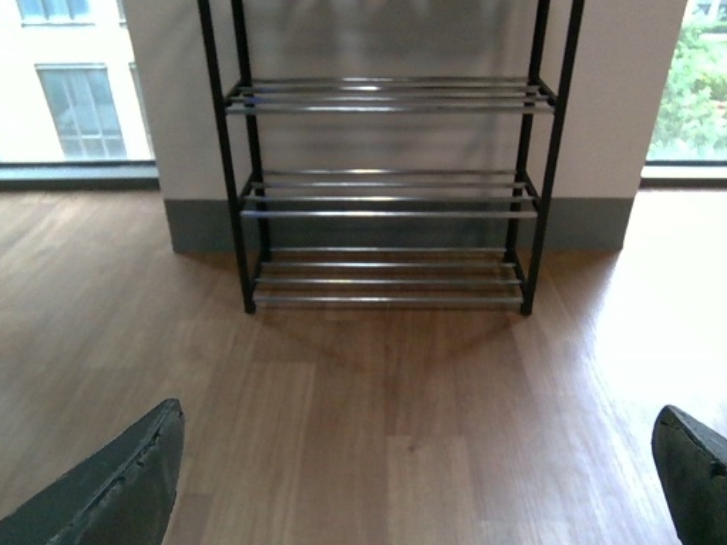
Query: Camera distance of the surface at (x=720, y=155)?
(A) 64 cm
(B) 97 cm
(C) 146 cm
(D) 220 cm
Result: C
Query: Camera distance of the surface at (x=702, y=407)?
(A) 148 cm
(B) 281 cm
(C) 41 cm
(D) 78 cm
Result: D
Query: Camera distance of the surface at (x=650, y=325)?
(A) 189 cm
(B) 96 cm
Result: B
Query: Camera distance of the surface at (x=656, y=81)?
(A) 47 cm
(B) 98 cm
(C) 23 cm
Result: B
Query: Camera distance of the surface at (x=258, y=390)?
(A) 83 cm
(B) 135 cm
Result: A
